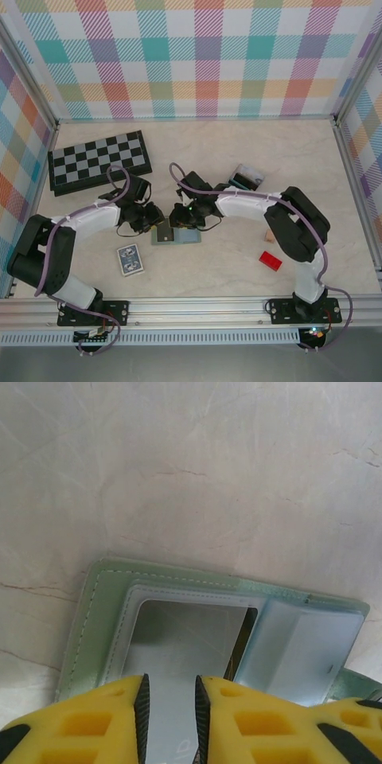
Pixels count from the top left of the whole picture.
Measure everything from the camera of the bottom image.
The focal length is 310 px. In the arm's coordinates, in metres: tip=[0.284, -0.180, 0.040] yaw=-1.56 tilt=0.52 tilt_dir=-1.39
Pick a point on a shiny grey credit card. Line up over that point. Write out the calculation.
Shiny grey credit card: at (183, 644)
Going straight down, the gripper lands at: (149, 663)
Gap right in the image ≈ 0.013 m
Gap up in the image ≈ 0.004 m
Image right, in the arm's axes = (cos(yaw), sin(yaw)) = (cos(-1.56), sin(-1.56)) = (0.011, -1.000)
Image up, in the arm's axes = (-sin(yaw), cos(yaw)) = (1.000, 0.011)
Move = gap right · image right + gap up · image up = 0.013 · (0.011, -1.000) + 0.004 · (1.000, 0.011) = (0.004, -0.013) m
New position = tip + move = (0.284, -0.180) + (0.004, -0.013) = (0.288, -0.193) m
Distance to move = √(0.004² + (-0.013)²) = 0.014 m
Already lined up (within 0.02 m)? 0.014 < 0.02, so yes
